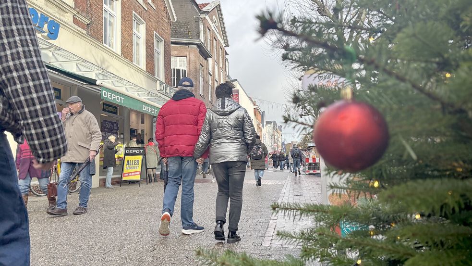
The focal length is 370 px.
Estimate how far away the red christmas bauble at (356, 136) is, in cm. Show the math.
Edge pixels: (313, 136), (389, 136)
Real size ≈ 9.6 cm
Size in pixels = 389 - 313 = 76 px
Depth = focal length · real size / size in pixels = 370 · 9.6 / 76 = 46.7 cm
